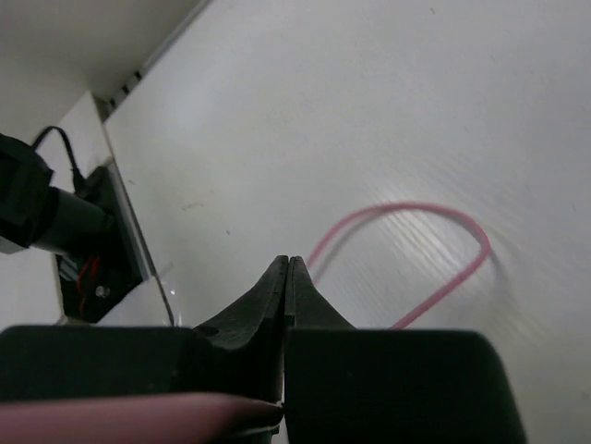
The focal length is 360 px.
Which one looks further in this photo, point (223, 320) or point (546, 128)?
point (546, 128)

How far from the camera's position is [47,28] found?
494 mm

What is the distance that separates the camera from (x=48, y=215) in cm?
33.3

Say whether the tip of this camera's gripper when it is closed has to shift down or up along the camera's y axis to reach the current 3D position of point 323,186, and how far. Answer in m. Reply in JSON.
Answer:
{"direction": "up", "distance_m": 0.044}

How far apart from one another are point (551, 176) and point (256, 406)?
0.702 ft

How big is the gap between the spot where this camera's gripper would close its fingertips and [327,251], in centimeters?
11.0

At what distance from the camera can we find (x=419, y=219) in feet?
0.762

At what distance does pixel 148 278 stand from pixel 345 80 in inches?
9.96

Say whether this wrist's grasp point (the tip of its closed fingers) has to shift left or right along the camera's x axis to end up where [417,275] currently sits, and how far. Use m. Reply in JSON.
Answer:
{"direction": "right", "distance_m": 0.075}

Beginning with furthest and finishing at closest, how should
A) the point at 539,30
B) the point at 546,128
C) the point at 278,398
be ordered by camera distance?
the point at 539,30 > the point at 546,128 > the point at 278,398

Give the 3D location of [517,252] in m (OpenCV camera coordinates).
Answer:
(0.118, 0.018, 0.198)

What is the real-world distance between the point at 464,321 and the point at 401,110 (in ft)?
0.511

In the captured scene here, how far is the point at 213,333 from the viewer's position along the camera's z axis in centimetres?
7.2

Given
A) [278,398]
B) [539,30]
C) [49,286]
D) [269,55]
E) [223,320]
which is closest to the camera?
[278,398]

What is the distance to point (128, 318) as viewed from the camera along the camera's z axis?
32.4 centimetres

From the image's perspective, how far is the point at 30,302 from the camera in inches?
16.80

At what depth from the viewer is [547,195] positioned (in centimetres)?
20.0

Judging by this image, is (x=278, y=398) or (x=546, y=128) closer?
(x=278, y=398)

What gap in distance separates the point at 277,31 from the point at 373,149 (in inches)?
8.10

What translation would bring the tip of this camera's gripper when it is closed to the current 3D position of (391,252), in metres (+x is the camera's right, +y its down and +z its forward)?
(0.063, 0.002, 0.084)

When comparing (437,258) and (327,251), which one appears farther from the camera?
(327,251)

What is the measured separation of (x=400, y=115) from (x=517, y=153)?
0.282 feet

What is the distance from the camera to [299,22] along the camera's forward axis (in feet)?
1.224

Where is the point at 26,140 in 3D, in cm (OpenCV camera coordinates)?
(-44.1, -12.6, 57.0)

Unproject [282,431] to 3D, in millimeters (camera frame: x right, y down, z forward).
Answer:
(-5, 45, 76)

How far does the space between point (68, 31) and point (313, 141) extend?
44.5 cm

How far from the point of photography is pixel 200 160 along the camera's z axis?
1.208ft
